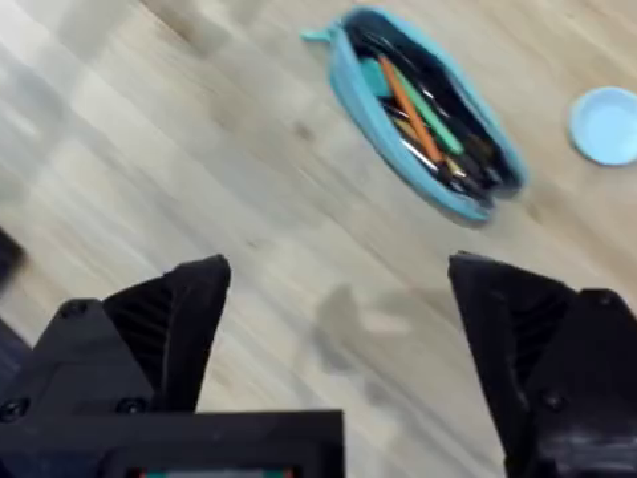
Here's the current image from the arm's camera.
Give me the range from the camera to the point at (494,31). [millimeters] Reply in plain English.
It's 504 mm away.
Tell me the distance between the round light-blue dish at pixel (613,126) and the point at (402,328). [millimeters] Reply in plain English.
Somewhere around 296 mm.
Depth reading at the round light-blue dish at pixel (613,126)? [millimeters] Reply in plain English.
Maybe 479 mm.
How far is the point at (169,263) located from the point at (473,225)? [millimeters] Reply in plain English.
It's about 323 mm.
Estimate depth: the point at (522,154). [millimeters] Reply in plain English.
It's about 494 mm away.
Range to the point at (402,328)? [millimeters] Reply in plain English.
Looks like 497 mm.
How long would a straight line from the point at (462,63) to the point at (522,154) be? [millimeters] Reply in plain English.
I'd say 115 mm.
